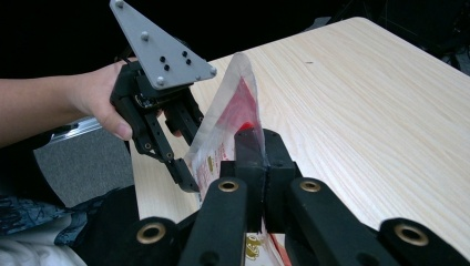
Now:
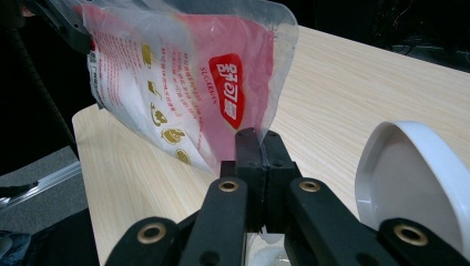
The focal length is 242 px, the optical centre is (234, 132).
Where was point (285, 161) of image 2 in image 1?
on the gripper
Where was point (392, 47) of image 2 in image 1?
[468, 46]
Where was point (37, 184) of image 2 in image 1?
[77, 126]
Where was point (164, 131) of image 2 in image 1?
hidden
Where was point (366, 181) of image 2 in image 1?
out of view
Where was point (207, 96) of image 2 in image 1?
hidden
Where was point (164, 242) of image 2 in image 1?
on the gripper
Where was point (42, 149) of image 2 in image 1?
hidden
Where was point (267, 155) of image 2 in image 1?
on the gripper
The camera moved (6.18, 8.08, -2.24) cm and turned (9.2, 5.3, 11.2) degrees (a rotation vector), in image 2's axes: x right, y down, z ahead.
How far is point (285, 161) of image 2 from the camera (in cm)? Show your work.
Same point in image 1: it moves with the camera, so can't triangulate
Depth ≈ 8.4 cm
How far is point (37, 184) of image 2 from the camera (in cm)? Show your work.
Same point in image 1: (77, 126)
Lens distortion: small
Corrected for the turn = (77, 126) rotated by (-9.2, -5.3, -11.2) degrees = (46, 202)
Parallax in y = 202 - 184 = 18 px
Pixels from centre = 202 - 132 = 70 px
Depth = (focal length * move down - pixels from centre * move ahead) / parallax = (242 * 8.08 - 70 * (-2.24)) / 18 = (1955.36 - (-156.8)) / 18 = 2112.16 / 18 = 117.3 cm
